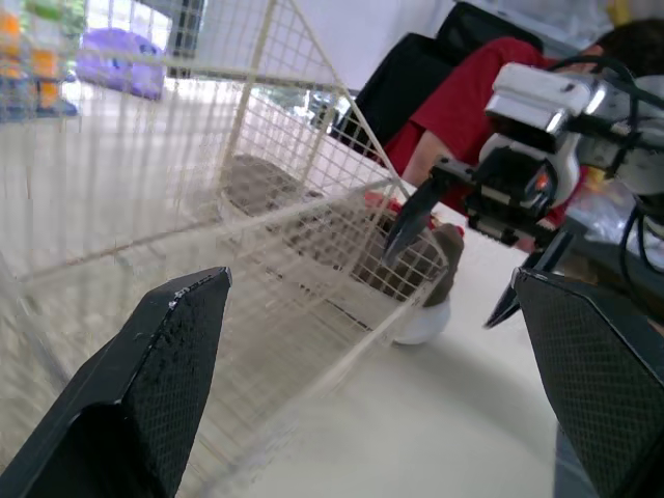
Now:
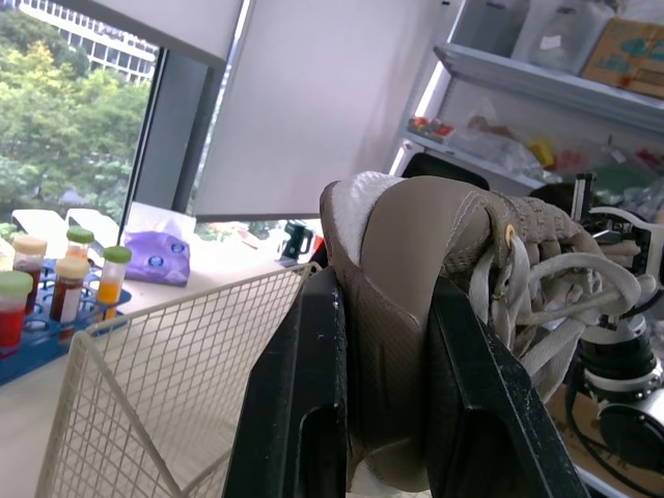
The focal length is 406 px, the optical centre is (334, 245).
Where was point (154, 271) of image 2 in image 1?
[119, 75]
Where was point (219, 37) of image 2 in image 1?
out of view
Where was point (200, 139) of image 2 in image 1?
out of view
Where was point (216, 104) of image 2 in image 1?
out of view
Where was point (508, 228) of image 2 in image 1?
moved
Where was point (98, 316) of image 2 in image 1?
[22, 80]
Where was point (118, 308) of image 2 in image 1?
[69, 100]
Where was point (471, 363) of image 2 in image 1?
on the gripper
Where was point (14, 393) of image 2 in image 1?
out of view
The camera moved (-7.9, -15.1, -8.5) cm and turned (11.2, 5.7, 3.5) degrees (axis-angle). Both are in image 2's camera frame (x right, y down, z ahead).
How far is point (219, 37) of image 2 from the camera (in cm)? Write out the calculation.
Match in image 1: out of view, so can't triangulate
Depth by eye ~ 88.8 cm
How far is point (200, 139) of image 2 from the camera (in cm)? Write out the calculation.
Match in image 1: out of view, so can't triangulate
Depth by eye ~ 91.4 cm
